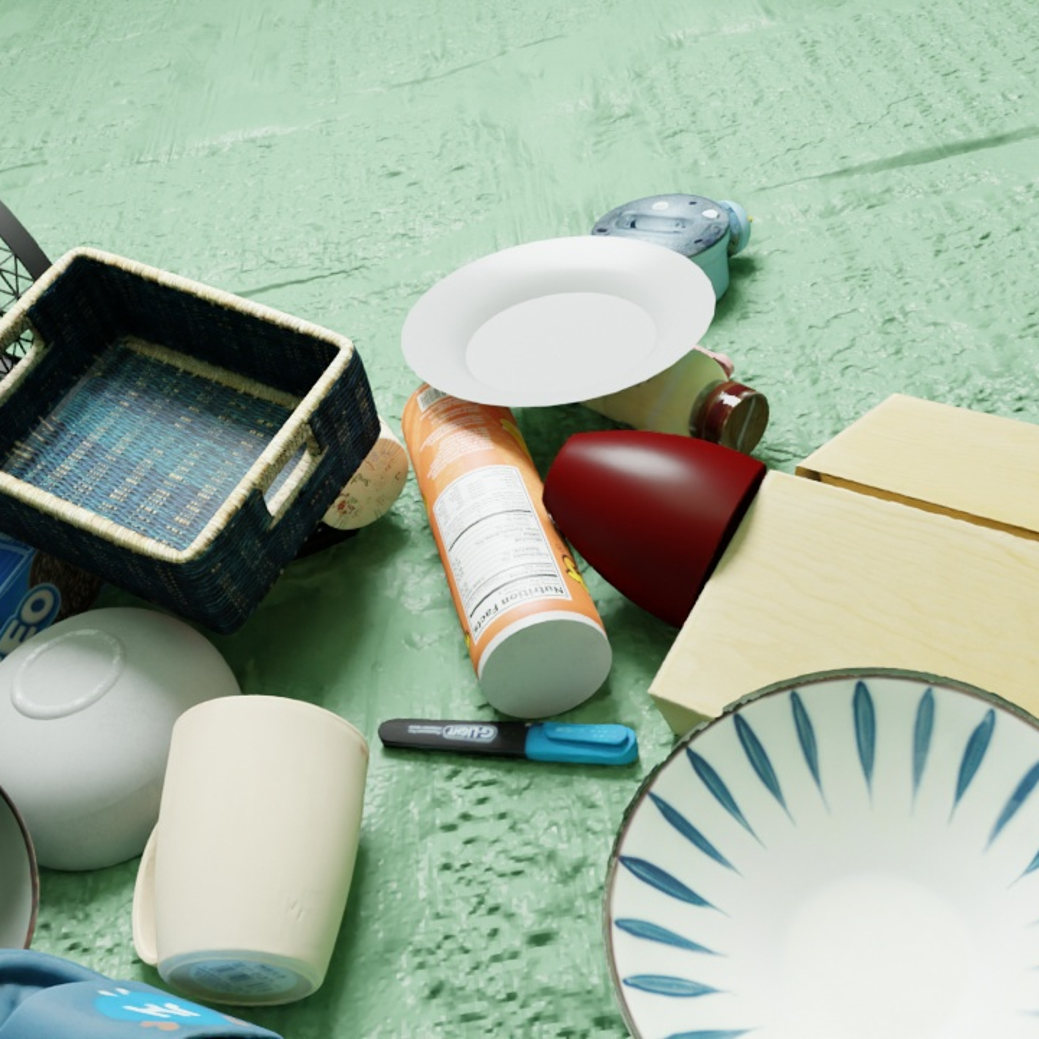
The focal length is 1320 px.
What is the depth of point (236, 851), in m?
0.502
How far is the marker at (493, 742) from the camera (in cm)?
60.2
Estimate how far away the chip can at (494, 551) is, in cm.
67.5
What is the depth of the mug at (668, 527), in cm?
64.1
